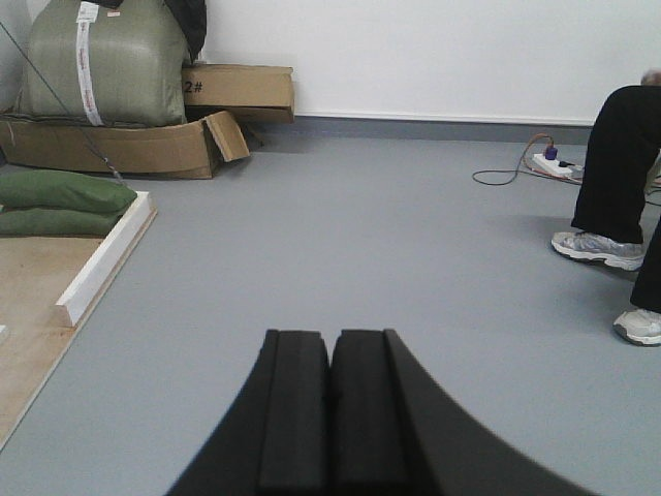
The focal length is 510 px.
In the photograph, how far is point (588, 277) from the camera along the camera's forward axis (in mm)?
1711

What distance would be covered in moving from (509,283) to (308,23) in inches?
60.86

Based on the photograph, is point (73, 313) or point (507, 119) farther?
point (507, 119)

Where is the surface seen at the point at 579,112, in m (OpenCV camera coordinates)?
(1.263, -0.600, 2.607)

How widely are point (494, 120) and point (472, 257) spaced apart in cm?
114.0

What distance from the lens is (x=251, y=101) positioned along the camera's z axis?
7.630ft

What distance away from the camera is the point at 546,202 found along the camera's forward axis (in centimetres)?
215.8

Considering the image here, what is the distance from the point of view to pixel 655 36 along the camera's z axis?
2373 millimetres

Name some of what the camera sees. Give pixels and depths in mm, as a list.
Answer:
- power strip (554,162): 2425 mm
- grey floor (391,238): 1884 mm

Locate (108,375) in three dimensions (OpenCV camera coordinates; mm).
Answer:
(-556, 365, 1293)

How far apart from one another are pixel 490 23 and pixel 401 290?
1.477 m

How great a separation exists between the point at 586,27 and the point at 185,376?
2.286 meters

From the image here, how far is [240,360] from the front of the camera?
134.8cm

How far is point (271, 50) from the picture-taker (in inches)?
98.95

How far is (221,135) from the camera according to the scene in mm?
2214

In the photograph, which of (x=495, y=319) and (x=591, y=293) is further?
(x=591, y=293)

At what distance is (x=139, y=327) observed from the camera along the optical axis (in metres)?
1.446

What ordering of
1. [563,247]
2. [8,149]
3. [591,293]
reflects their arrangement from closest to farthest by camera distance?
1. [591,293]
2. [563,247]
3. [8,149]
